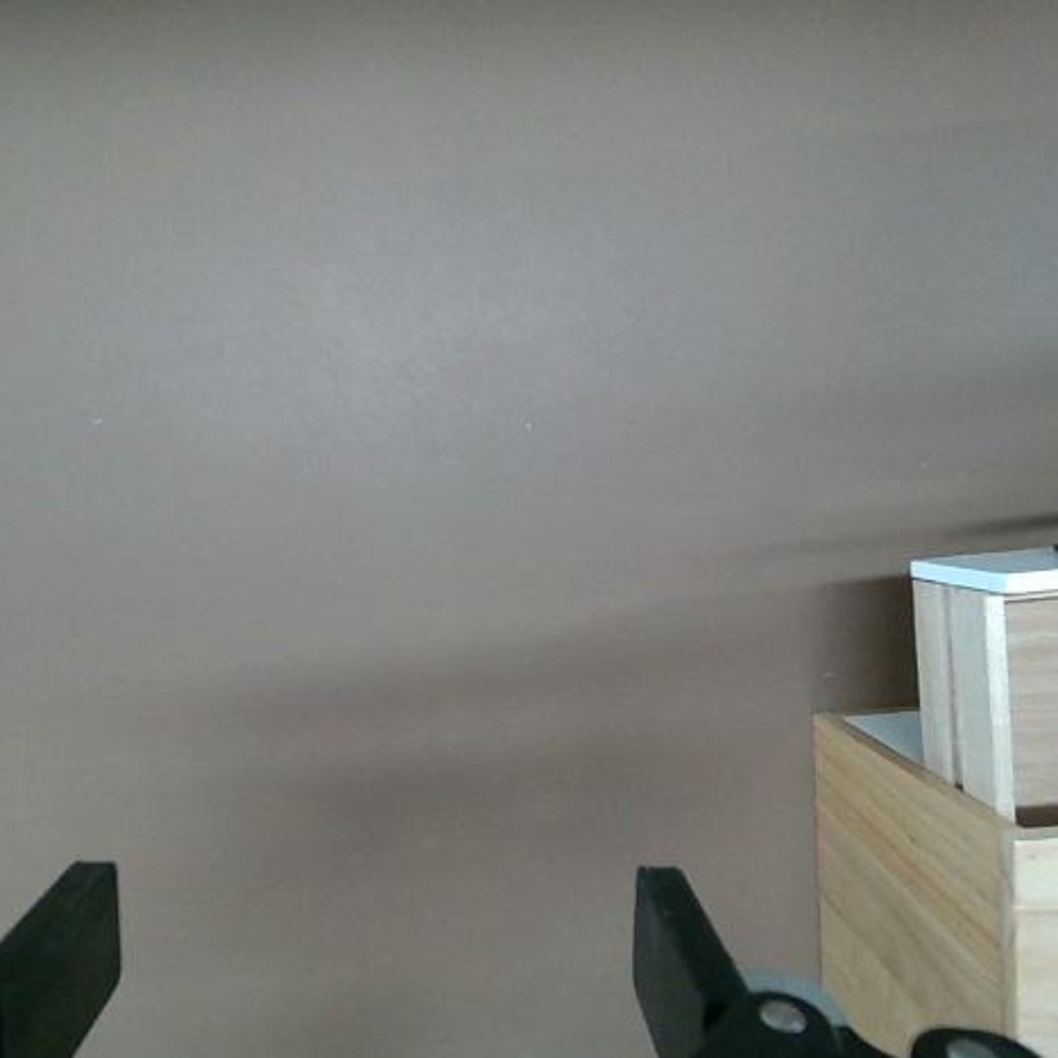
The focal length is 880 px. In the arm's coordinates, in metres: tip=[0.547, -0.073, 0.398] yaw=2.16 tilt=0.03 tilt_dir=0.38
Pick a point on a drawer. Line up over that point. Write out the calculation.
Drawer: at (1052, 680)
Spot straight below the gripper: (424, 576)
Gap right in the image ≈ 0.329 m
Gap up in the image ≈ -0.044 m
Image right, in the arm's axes = (cos(yaw), sin(yaw)) = (cos(2.16), sin(2.16)) = (-0.556, 0.831)
Image up, in the arm's axes = (-sin(yaw), cos(yaw)) = (-0.831, -0.556)
Move = gap right * image right + gap up * image up = 0.329 * (-0.556, 0.831) + (-0.044) * (-0.831, -0.556) = (-0.146, 0.298) m
New position = tip + move = (0.547, -0.073) + (-0.146, 0.298) = (0.401, 0.225) m
Length of the move = sqrt((-0.146)^2 + 0.298^2) = 0.332 m
Lined up before moving (within 0.02 m)? 0.332 >= 0.02, so no
